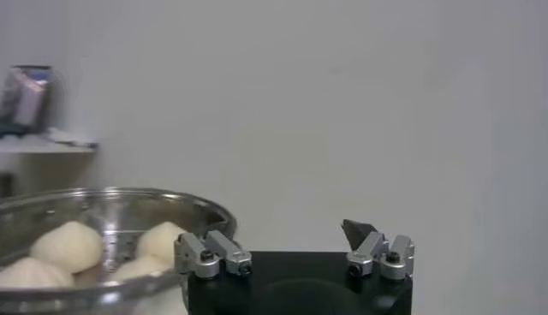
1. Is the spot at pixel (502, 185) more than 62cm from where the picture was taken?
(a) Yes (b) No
b
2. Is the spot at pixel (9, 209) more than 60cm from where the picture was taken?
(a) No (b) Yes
a
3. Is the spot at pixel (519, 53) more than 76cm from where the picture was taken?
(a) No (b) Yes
a
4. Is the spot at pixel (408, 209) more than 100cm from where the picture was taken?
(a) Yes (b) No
b
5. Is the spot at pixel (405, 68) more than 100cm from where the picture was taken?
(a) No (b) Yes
a
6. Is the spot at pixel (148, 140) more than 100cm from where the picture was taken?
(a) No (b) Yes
a
